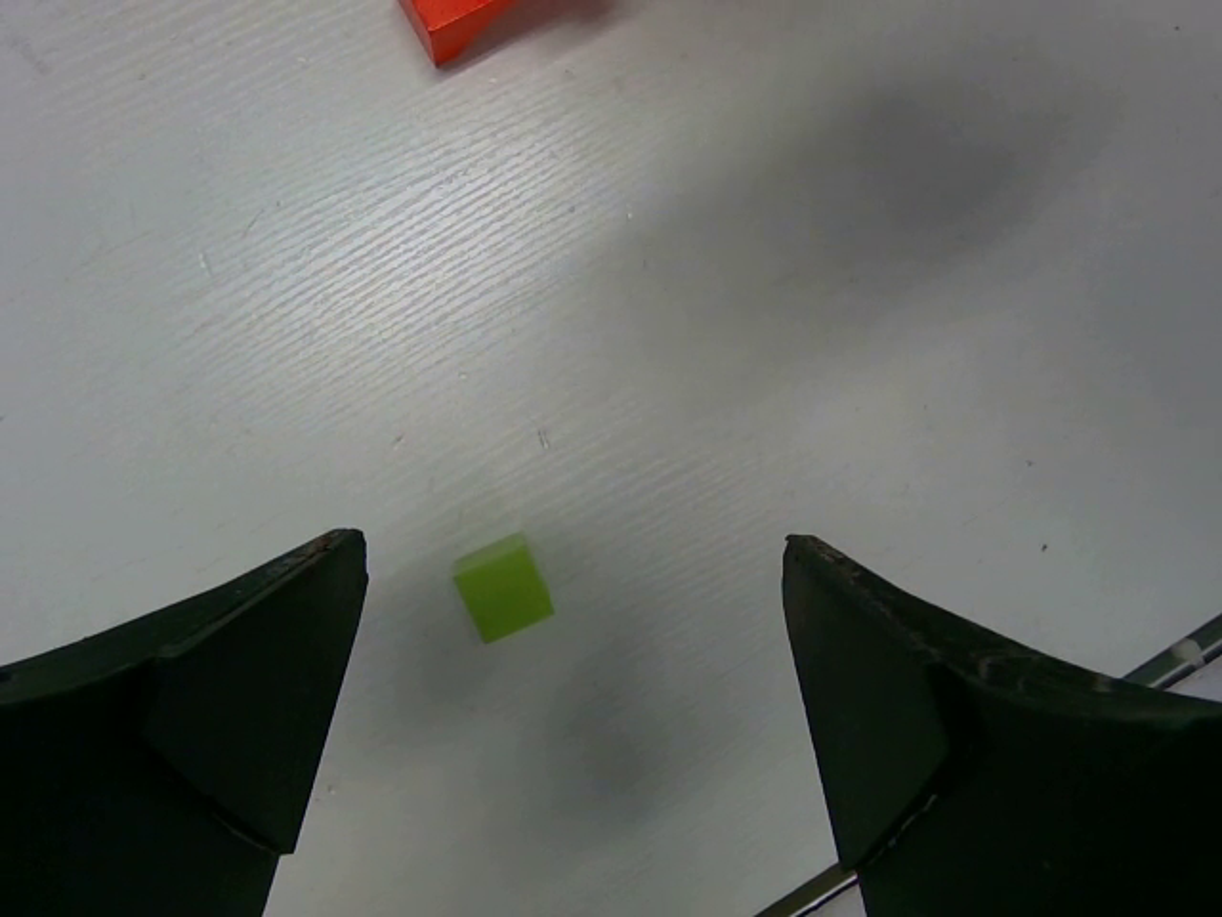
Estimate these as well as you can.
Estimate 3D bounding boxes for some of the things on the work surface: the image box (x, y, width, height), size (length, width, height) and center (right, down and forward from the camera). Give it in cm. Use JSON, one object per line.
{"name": "green cube", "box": [453, 535, 101, 109], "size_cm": [2.8, 2.6, 2.1], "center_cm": [-3.6, 4.2, 24.9]}

